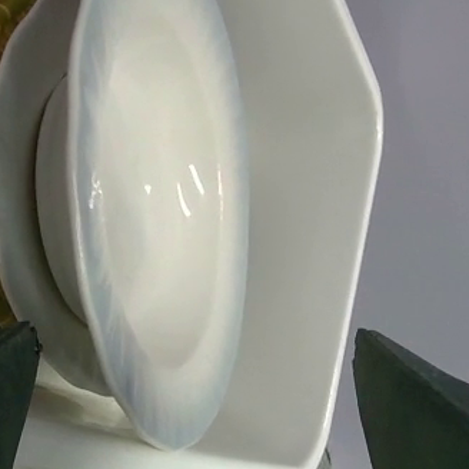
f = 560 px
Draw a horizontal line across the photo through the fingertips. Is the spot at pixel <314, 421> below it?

Yep

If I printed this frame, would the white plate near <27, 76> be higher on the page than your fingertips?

Yep

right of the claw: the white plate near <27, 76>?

Nope

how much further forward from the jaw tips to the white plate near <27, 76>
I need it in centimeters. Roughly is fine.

Approximately 8 cm

